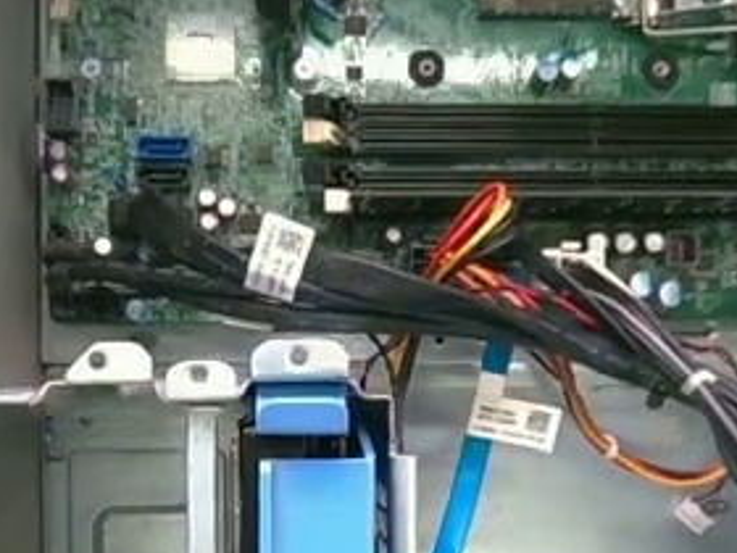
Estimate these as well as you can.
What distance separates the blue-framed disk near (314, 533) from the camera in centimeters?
18.5
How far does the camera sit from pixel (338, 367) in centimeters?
18.6
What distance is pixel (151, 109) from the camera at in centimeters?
32.9
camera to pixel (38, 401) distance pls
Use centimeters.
18.5
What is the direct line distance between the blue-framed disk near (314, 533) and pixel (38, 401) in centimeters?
5.5
